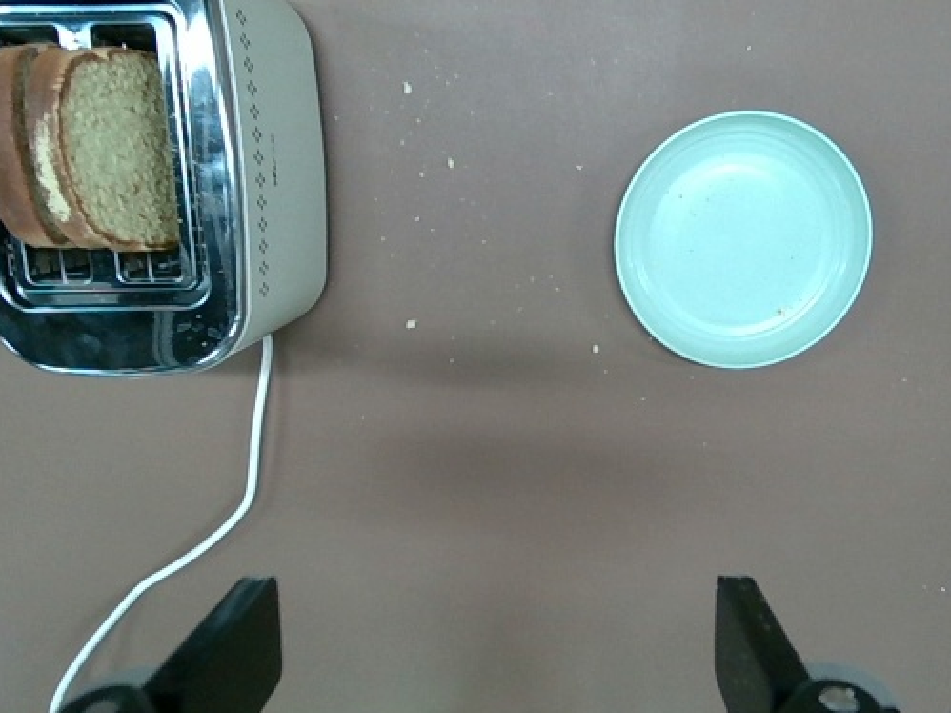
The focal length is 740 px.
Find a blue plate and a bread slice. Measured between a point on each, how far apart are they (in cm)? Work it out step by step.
Blue plate: pixel (742, 243), depth: about 58.1 cm
Bread slice: pixel (94, 103), depth: about 36.9 cm
Gap in the image plane: about 38.5 cm
Depth gap = 58.1 - 36.9 = 21.2 cm
Straight-line distance = sqrt(gap in the image plane^2 + depth gap^2) = sqrt(38.5^2 + 21.2^2) = 44.0 cm
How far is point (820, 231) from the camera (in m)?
0.577
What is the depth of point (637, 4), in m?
0.553
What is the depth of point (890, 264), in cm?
59.0
